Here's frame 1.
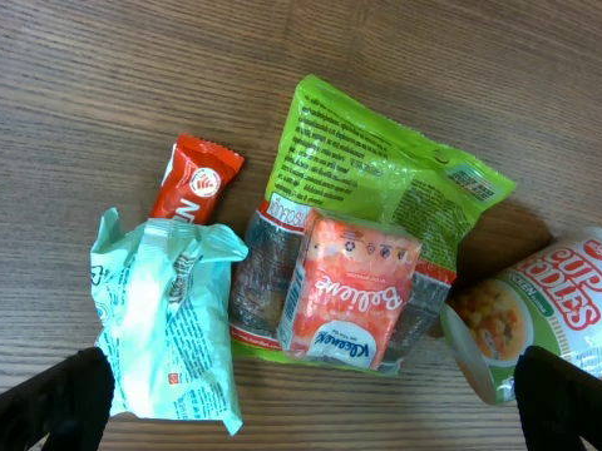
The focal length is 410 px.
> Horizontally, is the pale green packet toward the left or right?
left
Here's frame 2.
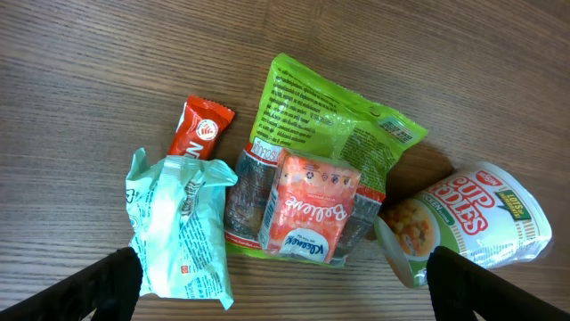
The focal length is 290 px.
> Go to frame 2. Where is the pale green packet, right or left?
left
